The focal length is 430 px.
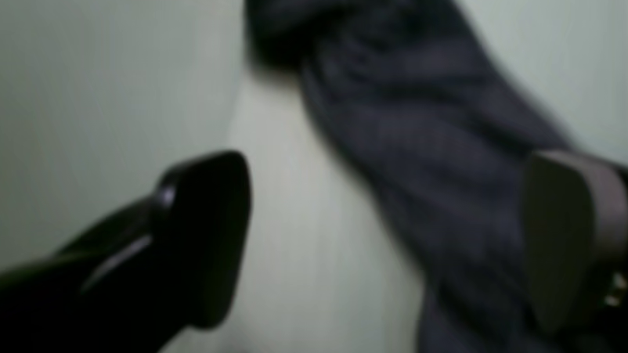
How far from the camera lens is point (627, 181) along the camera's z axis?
66 mm

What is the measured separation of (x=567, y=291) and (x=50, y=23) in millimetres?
283

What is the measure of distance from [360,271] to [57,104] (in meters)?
0.175

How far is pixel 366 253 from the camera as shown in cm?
21.5

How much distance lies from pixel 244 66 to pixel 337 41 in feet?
0.183

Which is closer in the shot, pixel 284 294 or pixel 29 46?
pixel 284 294

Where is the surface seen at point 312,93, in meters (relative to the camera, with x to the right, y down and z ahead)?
(0.000, -0.046, 0.246)

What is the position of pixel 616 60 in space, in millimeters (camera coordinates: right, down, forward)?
(201, -79, 259)

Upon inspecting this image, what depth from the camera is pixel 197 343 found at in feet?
0.659

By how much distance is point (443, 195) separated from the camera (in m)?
0.225

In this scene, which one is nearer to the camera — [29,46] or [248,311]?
[248,311]

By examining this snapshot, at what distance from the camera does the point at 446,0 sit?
268 millimetres

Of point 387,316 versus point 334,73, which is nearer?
point 387,316

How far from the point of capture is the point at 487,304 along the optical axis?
0.657 feet

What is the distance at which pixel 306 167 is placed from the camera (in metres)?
0.231

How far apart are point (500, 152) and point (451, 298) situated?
9.0cm

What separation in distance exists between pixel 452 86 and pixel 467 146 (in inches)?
1.54

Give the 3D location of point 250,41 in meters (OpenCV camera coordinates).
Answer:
(-0.034, -0.076, 0.258)

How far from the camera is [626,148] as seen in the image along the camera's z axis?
23.7cm

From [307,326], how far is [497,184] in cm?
12.8

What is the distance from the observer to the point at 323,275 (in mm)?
211
